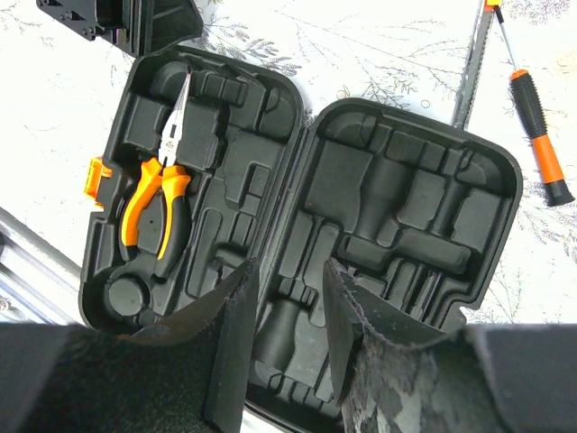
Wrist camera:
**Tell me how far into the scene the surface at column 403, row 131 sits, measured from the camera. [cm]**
Estimated at 25.1 centimeters.

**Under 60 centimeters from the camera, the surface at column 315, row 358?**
Yes.

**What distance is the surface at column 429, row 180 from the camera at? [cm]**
I'd estimate 23.8 centimeters.

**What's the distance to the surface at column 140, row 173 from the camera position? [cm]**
It's about 29.4 centimeters away.

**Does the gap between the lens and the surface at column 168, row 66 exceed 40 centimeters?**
No.

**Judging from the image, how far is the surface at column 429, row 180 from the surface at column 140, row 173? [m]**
0.227 meters or so.

